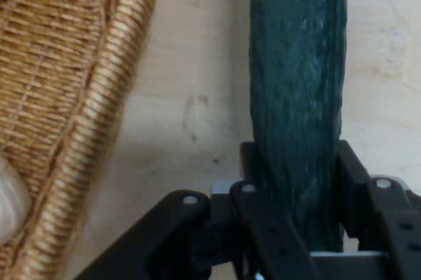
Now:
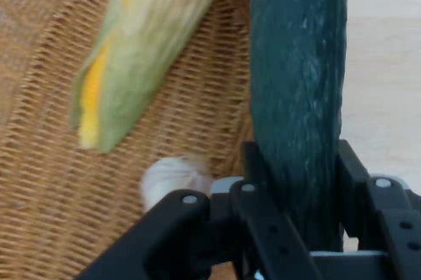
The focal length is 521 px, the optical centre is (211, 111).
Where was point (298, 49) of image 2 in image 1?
moved
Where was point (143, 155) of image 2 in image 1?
out of view
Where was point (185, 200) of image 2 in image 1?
on the gripper
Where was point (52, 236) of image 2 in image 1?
out of view
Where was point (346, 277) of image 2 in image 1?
on the gripper
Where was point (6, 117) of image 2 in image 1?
out of view
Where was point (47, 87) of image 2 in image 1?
out of view
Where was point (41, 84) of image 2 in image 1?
out of view
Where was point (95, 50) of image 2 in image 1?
out of view
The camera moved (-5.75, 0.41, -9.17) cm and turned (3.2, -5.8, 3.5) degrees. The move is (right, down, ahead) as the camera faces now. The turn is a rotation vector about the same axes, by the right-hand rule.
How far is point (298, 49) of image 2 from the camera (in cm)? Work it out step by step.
In image 1: it moved, so can't triangulate
Depth by eye ≈ 16.0 cm
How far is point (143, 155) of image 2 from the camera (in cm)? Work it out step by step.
In image 1: out of view, so can't triangulate
Depth by eye ≈ 35.4 cm
